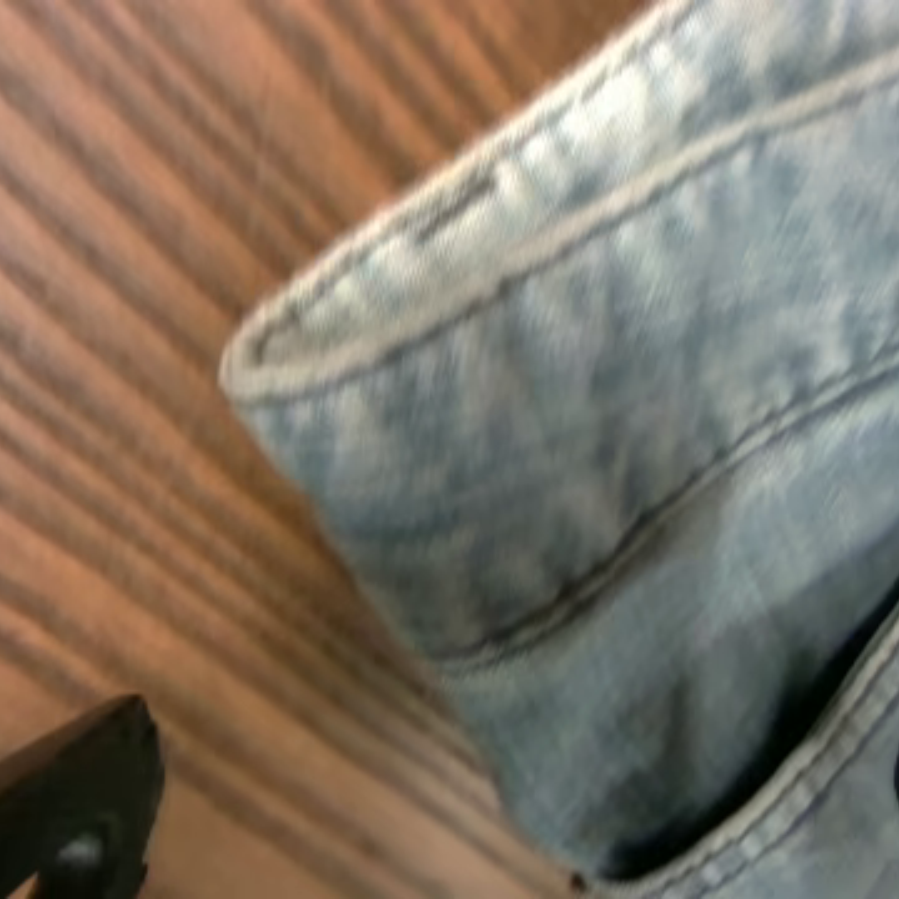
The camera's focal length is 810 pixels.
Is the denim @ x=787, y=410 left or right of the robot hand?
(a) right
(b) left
a
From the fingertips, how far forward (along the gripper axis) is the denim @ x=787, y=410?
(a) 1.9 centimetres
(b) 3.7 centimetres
b
